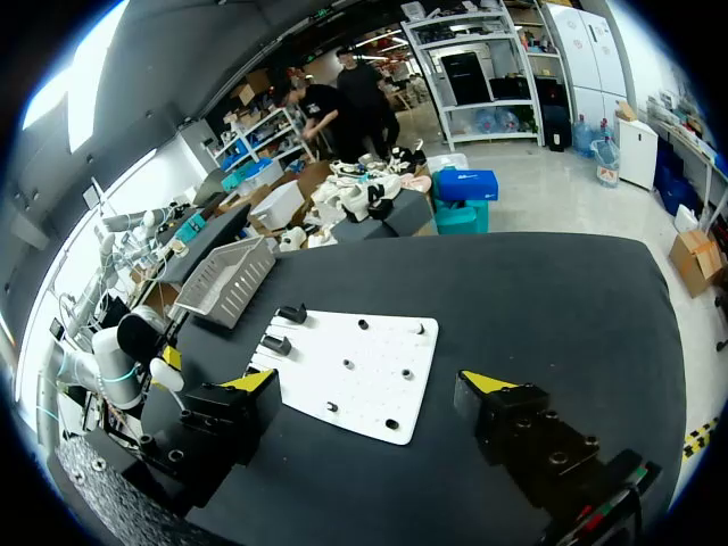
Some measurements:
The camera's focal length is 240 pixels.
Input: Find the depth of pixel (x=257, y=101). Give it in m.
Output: Maybe 2.594 m.
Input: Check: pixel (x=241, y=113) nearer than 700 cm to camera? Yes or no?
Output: Yes.
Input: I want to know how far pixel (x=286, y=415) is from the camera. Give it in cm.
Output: Roughly 28.9 cm.
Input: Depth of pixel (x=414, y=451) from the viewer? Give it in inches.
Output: About 8.1 in from the camera.
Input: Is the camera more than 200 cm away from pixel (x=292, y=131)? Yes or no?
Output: Yes.
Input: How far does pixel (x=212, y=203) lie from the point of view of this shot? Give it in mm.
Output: Its depth is about 3006 mm.
